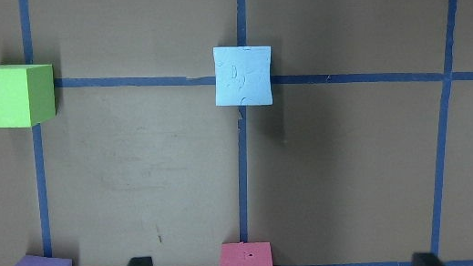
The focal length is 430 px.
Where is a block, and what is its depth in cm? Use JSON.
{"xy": [10, 97], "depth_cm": 43.0}
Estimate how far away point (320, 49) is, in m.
0.488
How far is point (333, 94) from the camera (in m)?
0.500
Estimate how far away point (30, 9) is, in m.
0.469
